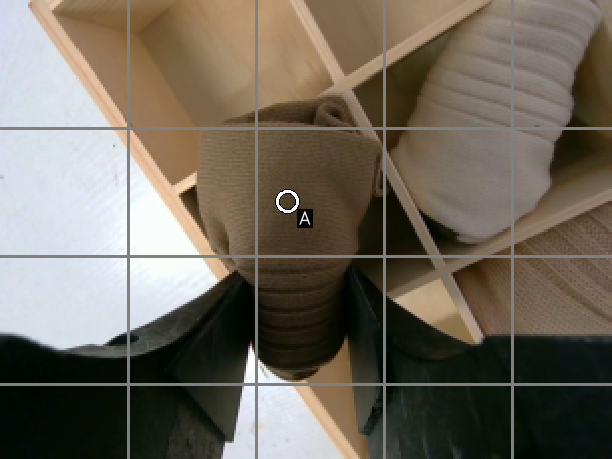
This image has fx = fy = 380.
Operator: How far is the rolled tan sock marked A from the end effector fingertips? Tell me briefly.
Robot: roughly 0.050 metres
